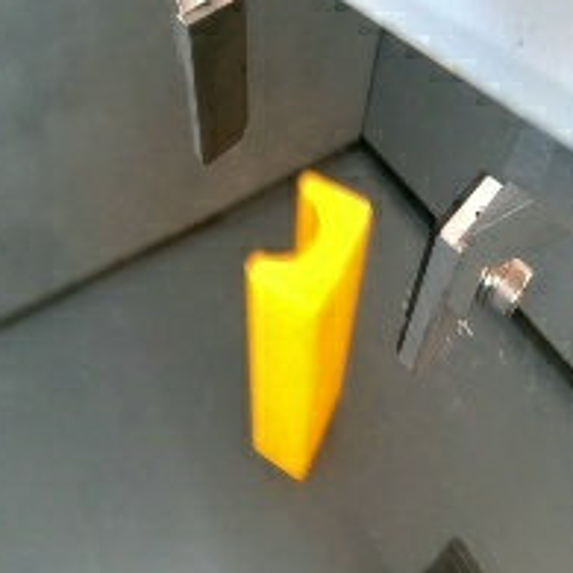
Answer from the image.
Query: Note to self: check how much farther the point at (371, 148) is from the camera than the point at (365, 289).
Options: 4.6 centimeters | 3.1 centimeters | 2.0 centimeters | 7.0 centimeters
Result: 7.0 centimeters
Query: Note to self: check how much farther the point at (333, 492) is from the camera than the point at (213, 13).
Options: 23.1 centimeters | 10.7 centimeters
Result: 10.7 centimeters
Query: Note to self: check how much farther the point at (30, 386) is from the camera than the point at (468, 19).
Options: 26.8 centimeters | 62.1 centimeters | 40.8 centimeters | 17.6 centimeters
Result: 17.6 centimeters
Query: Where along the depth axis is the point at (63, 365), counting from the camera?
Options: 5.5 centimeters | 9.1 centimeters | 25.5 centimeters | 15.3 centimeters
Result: 25.5 centimeters
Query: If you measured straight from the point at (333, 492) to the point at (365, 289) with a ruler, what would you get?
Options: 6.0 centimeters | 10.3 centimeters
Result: 10.3 centimeters
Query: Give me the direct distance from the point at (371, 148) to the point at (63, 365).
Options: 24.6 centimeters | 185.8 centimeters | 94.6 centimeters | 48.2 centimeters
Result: 24.6 centimeters
